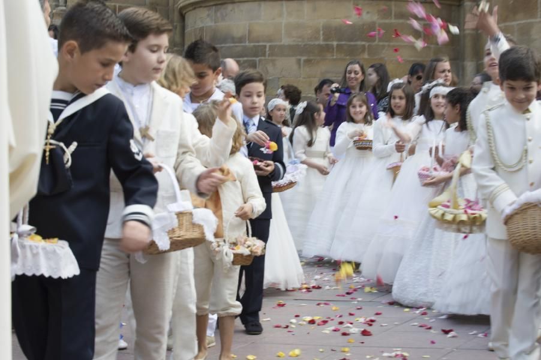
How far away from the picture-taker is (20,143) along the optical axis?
2354mm

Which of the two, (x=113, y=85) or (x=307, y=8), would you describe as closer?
(x=113, y=85)

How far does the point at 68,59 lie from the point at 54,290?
0.91 meters

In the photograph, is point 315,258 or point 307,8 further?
point 307,8

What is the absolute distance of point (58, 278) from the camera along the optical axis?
12.1ft

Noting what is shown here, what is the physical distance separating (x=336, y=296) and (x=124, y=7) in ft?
46.4

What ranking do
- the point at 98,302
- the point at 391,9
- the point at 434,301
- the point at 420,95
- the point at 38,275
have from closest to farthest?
the point at 38,275 < the point at 98,302 < the point at 434,301 < the point at 420,95 < the point at 391,9

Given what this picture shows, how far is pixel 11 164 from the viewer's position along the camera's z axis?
2.35 m

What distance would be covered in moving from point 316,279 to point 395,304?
4.94ft

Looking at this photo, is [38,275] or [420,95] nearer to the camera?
[38,275]

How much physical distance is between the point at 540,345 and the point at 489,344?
350 millimetres

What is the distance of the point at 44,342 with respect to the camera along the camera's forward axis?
380 cm

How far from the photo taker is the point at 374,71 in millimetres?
12945

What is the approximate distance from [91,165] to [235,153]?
106 inches

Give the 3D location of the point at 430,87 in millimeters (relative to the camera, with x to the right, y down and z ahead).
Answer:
(1533, -880, 9422)

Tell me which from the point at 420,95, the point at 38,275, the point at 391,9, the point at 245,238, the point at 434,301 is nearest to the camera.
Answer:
the point at 38,275

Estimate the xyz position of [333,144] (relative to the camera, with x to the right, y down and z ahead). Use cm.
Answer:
(84, -48, 1315)

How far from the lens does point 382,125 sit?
10.0m

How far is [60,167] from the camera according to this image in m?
3.66

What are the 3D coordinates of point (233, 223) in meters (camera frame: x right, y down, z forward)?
(-0.24, 0.28, 6.35)

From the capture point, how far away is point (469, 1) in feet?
58.2

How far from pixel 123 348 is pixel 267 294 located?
8.08 feet

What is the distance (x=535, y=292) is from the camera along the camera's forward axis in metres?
5.79
